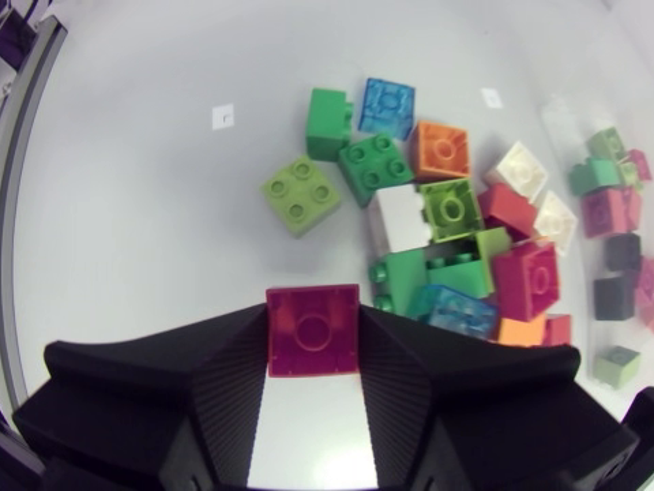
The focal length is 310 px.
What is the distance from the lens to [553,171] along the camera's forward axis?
7.38 inches

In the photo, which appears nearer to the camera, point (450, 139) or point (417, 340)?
point (417, 340)

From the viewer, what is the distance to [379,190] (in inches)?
5.81

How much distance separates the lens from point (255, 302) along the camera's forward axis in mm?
168

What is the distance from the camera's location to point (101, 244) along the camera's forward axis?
170 mm

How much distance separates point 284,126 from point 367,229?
0.084 m

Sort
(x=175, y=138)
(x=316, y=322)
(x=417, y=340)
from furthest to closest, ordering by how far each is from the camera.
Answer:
(x=175, y=138)
(x=316, y=322)
(x=417, y=340)

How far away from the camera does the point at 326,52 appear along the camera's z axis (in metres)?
0.196

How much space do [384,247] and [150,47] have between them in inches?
10.00

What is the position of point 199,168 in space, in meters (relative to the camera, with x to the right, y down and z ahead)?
(-0.080, -0.048, 0.179)

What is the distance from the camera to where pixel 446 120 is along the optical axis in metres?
0.190

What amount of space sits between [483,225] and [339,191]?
0.084 m

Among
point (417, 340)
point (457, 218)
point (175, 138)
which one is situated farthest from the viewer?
point (175, 138)

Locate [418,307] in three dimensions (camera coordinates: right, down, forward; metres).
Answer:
(0.043, 0.029, 0.139)

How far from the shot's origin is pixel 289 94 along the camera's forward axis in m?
0.189

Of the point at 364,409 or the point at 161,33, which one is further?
the point at 161,33

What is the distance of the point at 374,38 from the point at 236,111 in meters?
0.121

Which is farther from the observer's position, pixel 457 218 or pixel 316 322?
pixel 457 218

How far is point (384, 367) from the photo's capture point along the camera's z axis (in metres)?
0.070

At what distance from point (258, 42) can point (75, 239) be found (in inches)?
7.93

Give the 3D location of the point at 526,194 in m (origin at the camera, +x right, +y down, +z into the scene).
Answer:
(0.123, -0.030, 0.160)

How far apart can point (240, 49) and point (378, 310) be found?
0.699 ft

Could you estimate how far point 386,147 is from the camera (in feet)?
0.532
